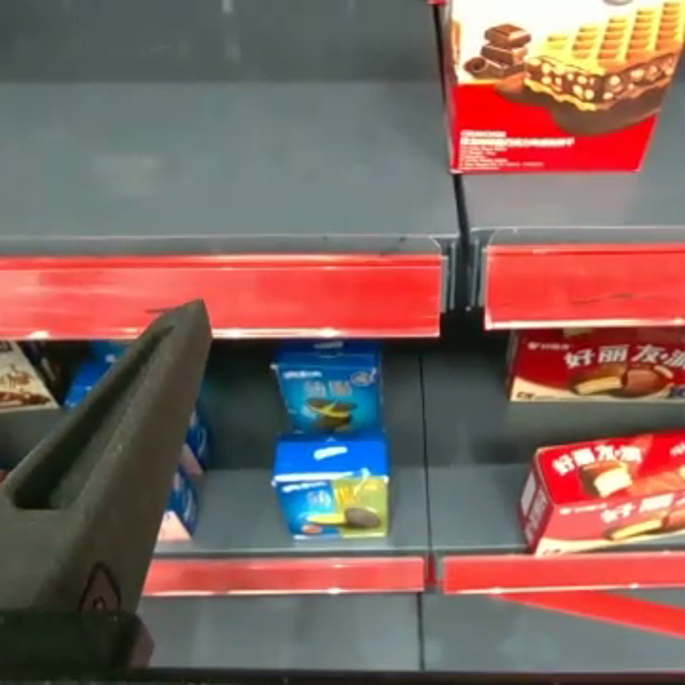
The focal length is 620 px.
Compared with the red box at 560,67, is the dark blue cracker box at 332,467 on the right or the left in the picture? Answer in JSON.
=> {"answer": "left"}
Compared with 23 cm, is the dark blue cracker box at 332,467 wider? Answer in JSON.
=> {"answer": false}
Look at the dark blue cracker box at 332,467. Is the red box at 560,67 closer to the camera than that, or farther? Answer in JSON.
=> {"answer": "closer"}
